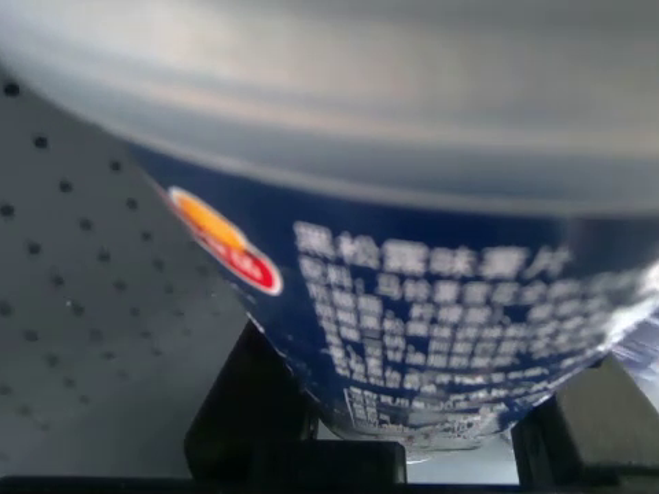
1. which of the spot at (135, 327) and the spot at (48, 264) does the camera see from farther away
spot at (135, 327)
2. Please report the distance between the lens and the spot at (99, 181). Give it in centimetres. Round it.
24
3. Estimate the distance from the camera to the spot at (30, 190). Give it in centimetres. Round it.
22
